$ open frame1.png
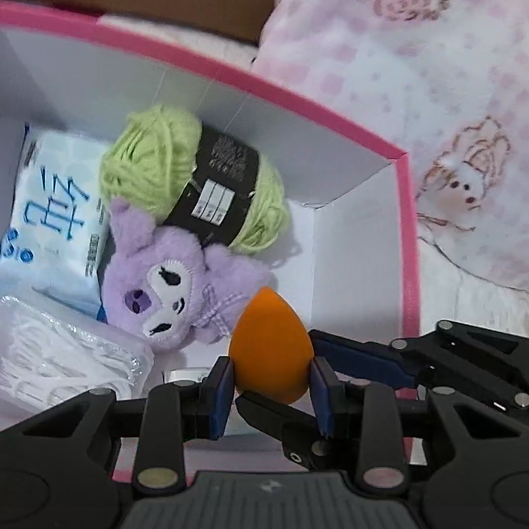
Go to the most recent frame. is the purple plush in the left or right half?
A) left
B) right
A) left
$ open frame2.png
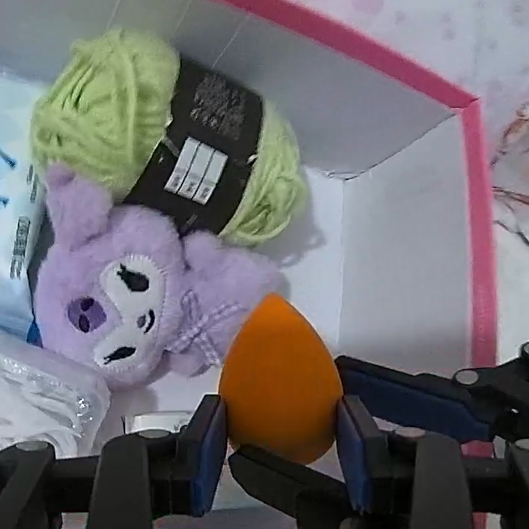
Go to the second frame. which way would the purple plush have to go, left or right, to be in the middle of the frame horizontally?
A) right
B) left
A) right
